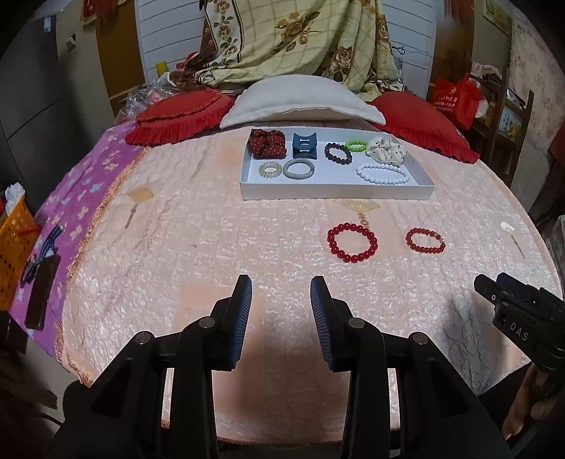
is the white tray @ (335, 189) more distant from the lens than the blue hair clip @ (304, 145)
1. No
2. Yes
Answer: 1. No
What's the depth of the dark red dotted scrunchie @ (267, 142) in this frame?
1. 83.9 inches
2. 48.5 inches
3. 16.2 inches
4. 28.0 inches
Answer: 3. 16.2 inches
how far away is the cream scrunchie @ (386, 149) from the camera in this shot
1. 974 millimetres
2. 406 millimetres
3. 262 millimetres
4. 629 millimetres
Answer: 2. 406 millimetres
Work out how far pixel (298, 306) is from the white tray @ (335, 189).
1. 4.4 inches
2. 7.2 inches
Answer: 2. 7.2 inches
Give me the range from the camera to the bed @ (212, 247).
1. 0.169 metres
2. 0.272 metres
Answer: 2. 0.272 metres
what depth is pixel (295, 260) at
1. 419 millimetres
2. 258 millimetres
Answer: 2. 258 millimetres
